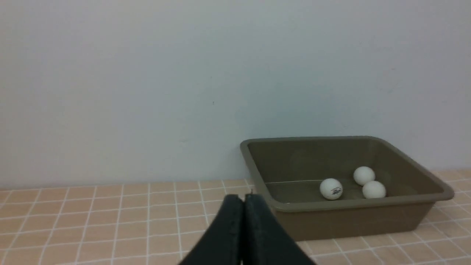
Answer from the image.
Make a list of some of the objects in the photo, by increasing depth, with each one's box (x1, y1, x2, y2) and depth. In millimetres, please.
- white ball: [319, 178, 343, 200], 606 mm
- white ball: [362, 181, 386, 199], 611 mm
- white ball: [353, 166, 375, 186], 659 mm
- dark olive tray: [240, 136, 454, 241], 674 mm

